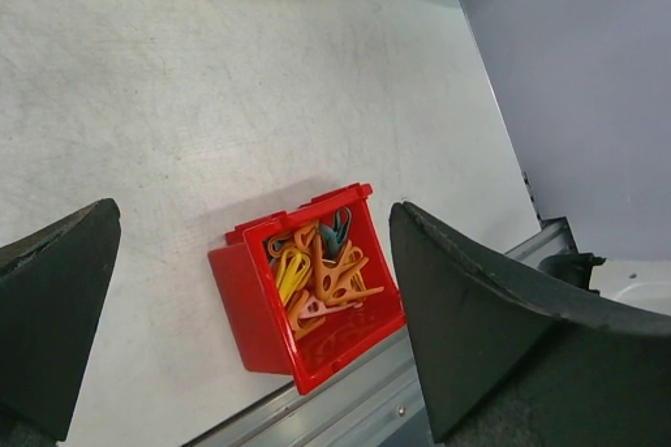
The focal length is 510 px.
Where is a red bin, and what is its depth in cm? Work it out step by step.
Location: (312, 360)
Edges: (286, 212), (338, 369)
Span in pixels = sqrt((338 - 286)^2 + (369 - 212)^2) = 165 px
Physical span: about 11.9 cm
Distance = focal length * physical span / span in pixels = 510 * 11.9 / 165 = 36.8 cm
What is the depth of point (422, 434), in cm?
51.2
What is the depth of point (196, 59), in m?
0.469
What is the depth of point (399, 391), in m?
0.509
